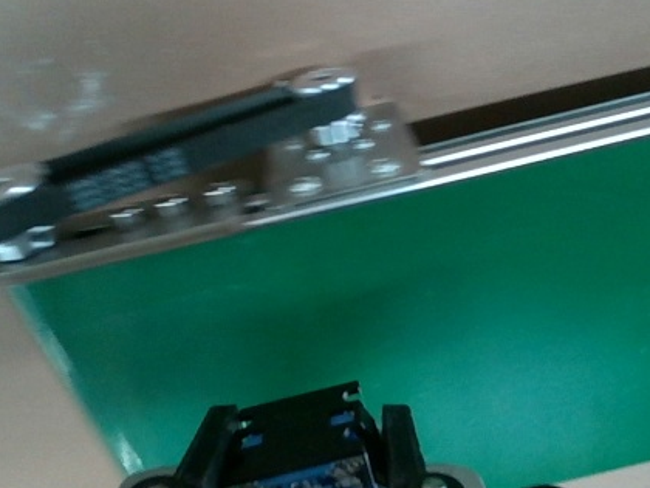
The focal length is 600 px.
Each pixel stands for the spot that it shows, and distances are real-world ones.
Distance (the spot at pixel column 171, row 129, the spot at pixel column 404, row 222)	8.2 cm
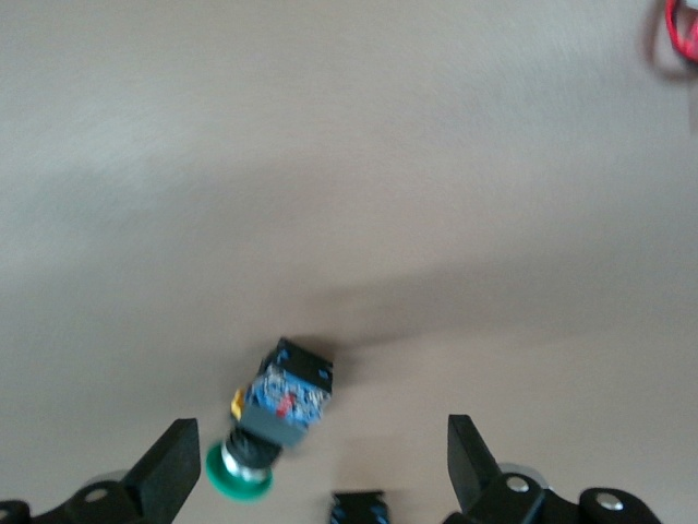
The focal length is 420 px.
Distance (the spot at pixel column 314, row 152, the spot at pixel column 597, row 305)	16.4 cm
